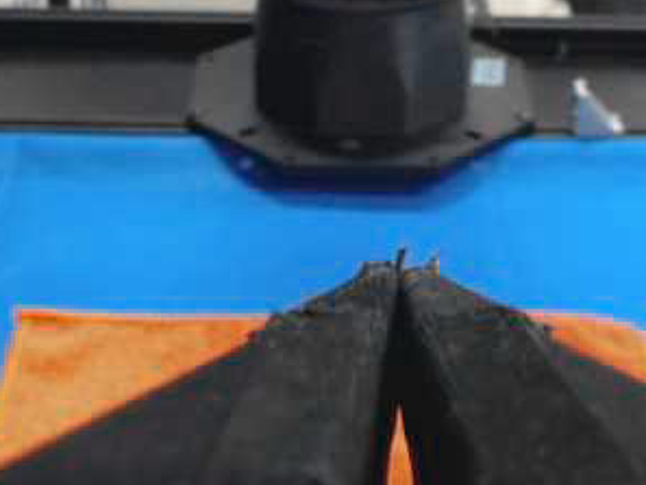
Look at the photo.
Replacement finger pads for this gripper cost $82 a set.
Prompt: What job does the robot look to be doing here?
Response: Probably handling or folding a cloth

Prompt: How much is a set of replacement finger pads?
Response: $82 a set

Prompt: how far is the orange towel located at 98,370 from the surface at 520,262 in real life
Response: They're about 22.8 cm apart.

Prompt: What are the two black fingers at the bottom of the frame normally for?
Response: Gripping and picking things up

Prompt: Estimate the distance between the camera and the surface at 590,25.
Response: The surface at 590,25 sits about 95.5 cm away.

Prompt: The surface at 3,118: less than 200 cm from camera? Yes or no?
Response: yes

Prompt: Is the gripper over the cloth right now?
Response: Yes, the gripper's fingers are over the cloth.

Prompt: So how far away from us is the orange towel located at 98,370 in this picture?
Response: It's roughly 62.8 cm from the lens.

